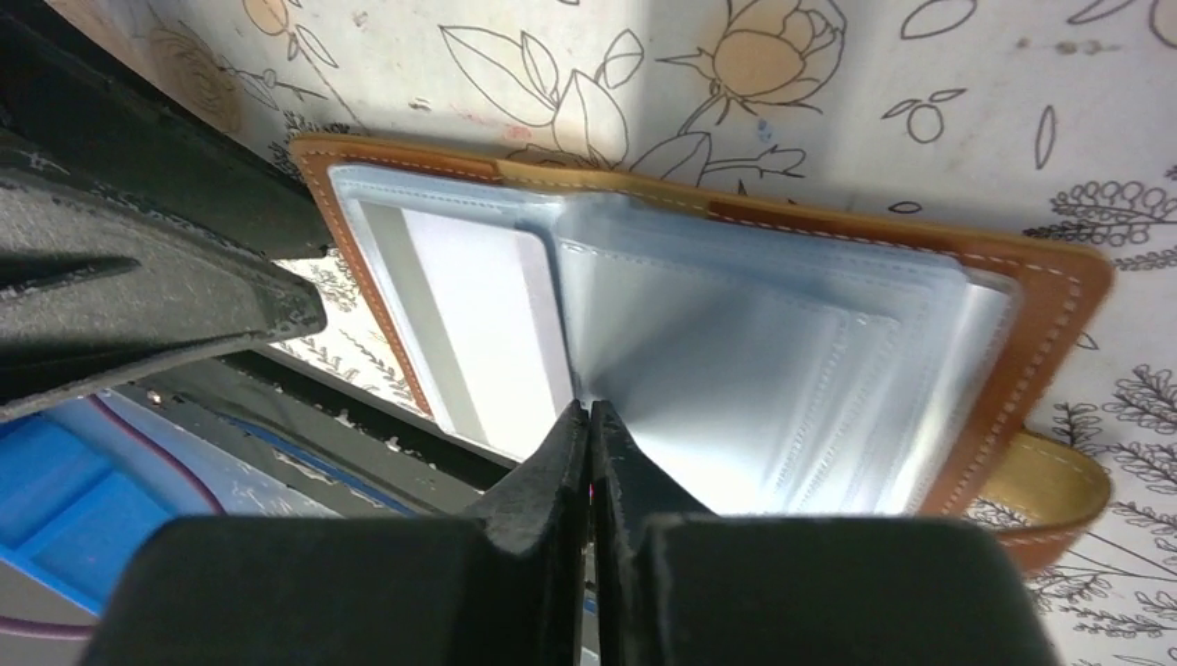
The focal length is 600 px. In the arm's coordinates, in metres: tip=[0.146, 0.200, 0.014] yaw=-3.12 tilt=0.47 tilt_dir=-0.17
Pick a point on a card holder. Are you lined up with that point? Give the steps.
Card holder: at (1036, 283)
Going straight down, the gripper lands at: (610, 383)
Offset right in the picture ~ 0.071 m
Offset up in the picture ~ 0.061 m
Picture right, in the arm's axes = (cos(yaw), sin(yaw)) = (cos(-3.12), sin(-3.12)) = (-1.000, -0.022)
Picture up, in the arm's axes = (-sin(yaw), cos(yaw)) = (0.022, -1.000)
Move = offset right * picture right + offset up * picture up = 0.071 * (-1.000, -0.022) + 0.061 * (0.022, -1.000) = (-0.070, -0.063) m
Goal = tip + move = (0.146, 0.200) + (-0.070, -0.063) = (0.076, 0.137) m
Distance to move = sqrt((-0.070)**2 + (-0.063)**2) = 0.094 m
Lined up (within 0.02 m)? 0.094 >= 0.02, so no
